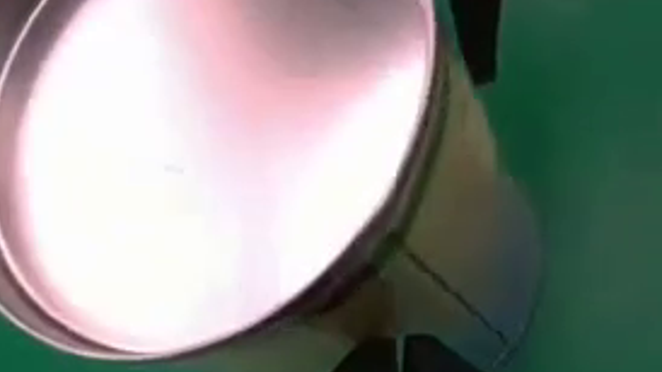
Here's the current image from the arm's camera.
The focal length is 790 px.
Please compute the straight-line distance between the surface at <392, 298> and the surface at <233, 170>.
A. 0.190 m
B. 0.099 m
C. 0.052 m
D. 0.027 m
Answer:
D
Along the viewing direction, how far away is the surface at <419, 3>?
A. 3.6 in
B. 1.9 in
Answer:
A
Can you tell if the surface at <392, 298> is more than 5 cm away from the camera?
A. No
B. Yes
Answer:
B
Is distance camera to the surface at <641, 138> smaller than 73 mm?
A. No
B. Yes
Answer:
A
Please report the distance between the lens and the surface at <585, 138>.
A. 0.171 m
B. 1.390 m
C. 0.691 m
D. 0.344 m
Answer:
A
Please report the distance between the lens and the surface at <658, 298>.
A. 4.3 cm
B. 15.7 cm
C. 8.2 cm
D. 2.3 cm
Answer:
B
